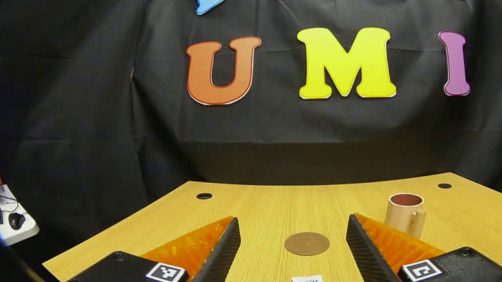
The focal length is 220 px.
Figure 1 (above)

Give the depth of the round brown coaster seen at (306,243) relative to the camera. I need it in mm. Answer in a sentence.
The round brown coaster seen at (306,243) sits about 386 mm away.
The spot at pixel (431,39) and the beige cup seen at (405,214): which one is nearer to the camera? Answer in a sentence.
The beige cup seen at (405,214) is closer to the camera.
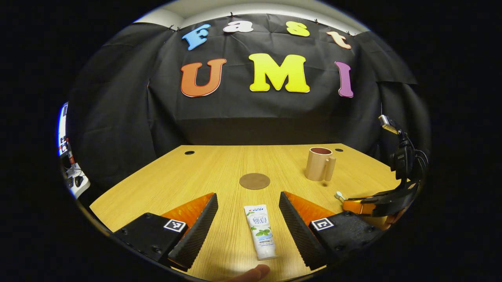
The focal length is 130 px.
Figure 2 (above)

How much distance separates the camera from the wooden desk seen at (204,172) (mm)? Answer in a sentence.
The wooden desk seen at (204,172) sits about 396 mm away.
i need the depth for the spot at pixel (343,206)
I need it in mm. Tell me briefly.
Somewhere near 195 mm.
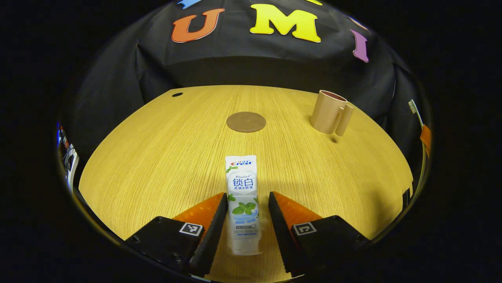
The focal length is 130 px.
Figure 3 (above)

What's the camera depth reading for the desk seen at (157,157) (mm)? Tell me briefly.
Somewhere near 192 mm.
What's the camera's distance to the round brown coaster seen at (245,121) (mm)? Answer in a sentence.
I'd say 297 mm.
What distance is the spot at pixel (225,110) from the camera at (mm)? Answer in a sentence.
It's about 344 mm away.
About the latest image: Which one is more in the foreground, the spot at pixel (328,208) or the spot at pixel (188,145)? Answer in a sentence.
The closer one is the spot at pixel (328,208).
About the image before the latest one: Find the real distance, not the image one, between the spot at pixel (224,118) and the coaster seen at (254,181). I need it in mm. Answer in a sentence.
I get 443 mm.
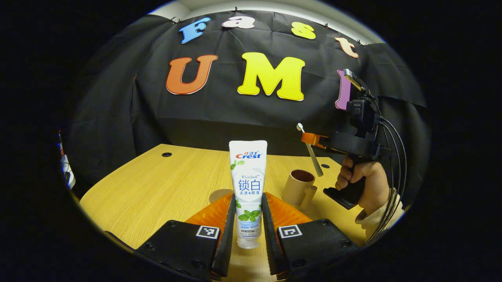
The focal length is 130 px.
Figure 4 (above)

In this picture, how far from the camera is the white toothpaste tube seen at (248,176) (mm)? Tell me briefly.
Estimated at 123 mm.
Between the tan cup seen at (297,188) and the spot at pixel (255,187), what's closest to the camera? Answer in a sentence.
The spot at pixel (255,187) is nearer the lens.
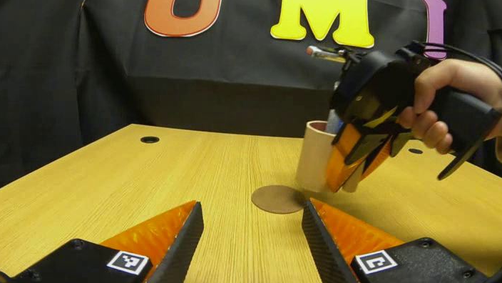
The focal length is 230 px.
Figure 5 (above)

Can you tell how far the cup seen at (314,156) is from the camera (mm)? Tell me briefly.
Depth: 296 mm.
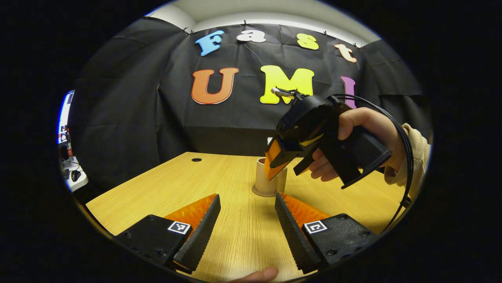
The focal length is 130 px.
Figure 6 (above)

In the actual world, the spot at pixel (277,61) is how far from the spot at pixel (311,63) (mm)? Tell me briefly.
Approximately 248 mm.
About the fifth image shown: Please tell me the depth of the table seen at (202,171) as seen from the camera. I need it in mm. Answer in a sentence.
It's roughly 446 mm from the lens.
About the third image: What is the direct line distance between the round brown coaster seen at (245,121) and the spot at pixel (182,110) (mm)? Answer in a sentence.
The distance is about 218 mm.
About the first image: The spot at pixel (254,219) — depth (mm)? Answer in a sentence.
It's 515 mm away.
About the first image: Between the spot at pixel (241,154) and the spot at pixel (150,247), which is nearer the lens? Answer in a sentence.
That would be the spot at pixel (150,247).
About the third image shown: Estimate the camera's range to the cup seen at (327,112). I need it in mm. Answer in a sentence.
That's 243 mm.
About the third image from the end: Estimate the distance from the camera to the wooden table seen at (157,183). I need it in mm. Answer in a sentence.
It's about 307 mm away.
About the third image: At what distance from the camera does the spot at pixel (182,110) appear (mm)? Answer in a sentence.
It's about 345 mm away.
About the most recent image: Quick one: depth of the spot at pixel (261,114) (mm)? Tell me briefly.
Maybe 676 mm.
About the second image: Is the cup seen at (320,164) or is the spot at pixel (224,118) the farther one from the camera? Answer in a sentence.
It would be the spot at pixel (224,118).
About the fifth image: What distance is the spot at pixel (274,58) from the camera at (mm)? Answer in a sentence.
It's about 632 mm away.
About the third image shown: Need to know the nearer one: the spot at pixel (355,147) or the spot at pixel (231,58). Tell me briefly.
The spot at pixel (355,147).
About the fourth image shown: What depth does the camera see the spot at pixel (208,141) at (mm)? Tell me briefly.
641 mm or so.
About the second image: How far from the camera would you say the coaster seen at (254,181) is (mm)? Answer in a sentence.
The camera is 348 mm from the coaster seen at (254,181).
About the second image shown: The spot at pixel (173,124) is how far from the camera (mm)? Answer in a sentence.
That's 653 mm.
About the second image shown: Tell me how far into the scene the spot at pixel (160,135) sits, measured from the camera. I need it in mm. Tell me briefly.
Somewhere near 634 mm.
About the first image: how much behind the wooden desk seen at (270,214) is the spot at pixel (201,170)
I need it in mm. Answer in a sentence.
That's about 289 mm.
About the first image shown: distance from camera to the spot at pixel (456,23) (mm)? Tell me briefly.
Maybe 435 mm.
